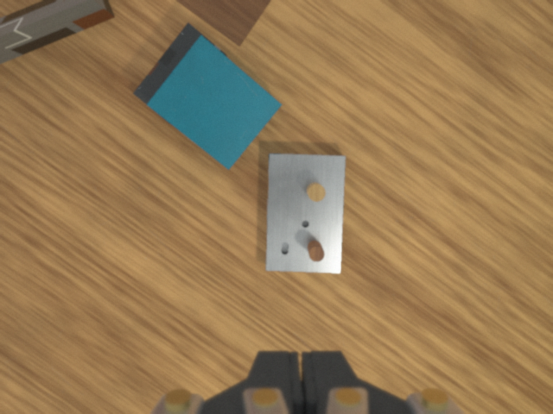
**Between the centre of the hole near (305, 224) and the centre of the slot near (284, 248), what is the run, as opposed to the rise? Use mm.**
Approx. 26 millimetres

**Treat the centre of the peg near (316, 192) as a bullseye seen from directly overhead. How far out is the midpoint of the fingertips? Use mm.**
Approx. 29 millimetres

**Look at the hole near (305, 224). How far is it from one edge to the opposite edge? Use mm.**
Approx. 6 millimetres

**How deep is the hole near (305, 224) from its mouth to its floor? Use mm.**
Approx. 12 millimetres

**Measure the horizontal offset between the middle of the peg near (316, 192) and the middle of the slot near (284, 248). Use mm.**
Approx. 53 millimetres

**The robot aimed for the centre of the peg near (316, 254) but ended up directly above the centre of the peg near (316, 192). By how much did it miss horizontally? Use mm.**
Approx. 47 millimetres

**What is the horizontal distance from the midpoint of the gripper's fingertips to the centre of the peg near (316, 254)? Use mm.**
Approx. 34 millimetres

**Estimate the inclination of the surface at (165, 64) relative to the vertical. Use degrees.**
Approx. 90°

